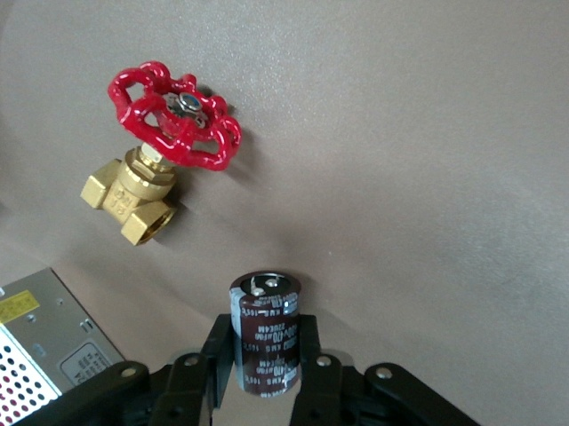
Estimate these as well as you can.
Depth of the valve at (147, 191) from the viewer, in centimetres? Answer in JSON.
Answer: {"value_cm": 14.5}
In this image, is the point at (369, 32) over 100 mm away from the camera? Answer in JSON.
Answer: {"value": true}
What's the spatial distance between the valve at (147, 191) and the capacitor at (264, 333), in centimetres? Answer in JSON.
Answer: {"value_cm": 7.7}
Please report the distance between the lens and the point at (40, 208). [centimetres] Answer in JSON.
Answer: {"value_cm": 18.1}
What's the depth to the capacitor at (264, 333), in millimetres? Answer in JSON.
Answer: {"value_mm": 140}
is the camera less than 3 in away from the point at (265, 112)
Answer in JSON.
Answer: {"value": false}
